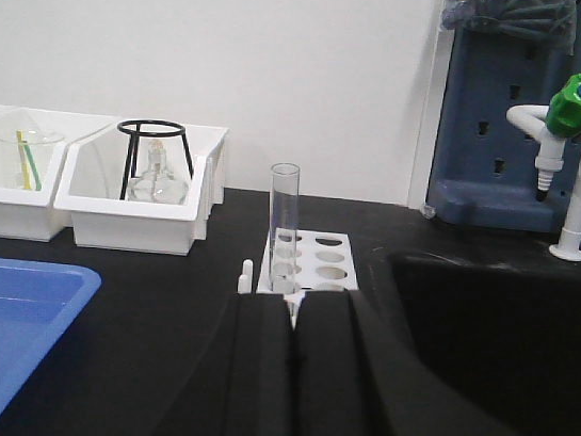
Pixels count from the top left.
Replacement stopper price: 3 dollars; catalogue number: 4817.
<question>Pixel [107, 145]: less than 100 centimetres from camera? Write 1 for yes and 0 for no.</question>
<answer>1</answer>
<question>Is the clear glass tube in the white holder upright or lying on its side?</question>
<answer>Upright</answer>
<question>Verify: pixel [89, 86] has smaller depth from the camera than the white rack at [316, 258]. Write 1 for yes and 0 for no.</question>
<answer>0</answer>
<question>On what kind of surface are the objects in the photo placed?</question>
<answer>The objects are placed on a black benchtop.</answer>
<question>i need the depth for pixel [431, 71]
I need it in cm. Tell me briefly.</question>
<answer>Approximately 77.5 centimetres.</answer>
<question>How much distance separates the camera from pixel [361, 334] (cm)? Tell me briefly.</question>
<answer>9.9 centimetres from the camera.</answer>
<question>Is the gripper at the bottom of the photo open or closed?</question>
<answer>The gripper is closed.</answer>
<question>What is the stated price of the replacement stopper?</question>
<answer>3 dollars</answer>
